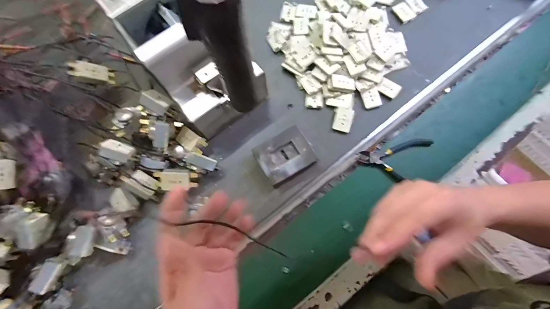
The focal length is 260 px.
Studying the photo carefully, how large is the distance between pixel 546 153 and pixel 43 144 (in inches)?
49.51

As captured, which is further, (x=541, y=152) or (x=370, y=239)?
(x=541, y=152)

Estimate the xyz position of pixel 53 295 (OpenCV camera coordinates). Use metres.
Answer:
(-0.296, 0.189, 0.342)

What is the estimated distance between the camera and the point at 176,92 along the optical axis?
0.358 metres

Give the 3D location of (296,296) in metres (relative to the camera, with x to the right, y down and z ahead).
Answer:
(0.033, 0.225, 0.405)

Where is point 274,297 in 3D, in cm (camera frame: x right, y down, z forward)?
(0.0, 21.8, 39.0)

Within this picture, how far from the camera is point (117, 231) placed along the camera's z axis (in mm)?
346

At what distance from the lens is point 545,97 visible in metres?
0.454

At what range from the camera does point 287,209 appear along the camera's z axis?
0.418 m

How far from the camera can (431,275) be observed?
0.206 metres

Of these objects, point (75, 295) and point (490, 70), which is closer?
point (75, 295)

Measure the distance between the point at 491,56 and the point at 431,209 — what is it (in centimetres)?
44.9

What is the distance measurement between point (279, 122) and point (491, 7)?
0.440 metres

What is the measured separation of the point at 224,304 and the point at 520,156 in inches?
40.15

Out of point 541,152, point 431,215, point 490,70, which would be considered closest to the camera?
point 431,215

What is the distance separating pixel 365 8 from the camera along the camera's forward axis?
45.2 centimetres

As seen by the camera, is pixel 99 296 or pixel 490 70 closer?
pixel 99 296

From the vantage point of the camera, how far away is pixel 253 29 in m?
0.457

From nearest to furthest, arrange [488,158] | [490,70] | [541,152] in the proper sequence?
[488,158], [490,70], [541,152]

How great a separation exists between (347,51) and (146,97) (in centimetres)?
31.7

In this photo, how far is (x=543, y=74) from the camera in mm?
468

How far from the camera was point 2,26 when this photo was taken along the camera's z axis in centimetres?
45.3

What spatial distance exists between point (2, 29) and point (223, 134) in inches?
17.18
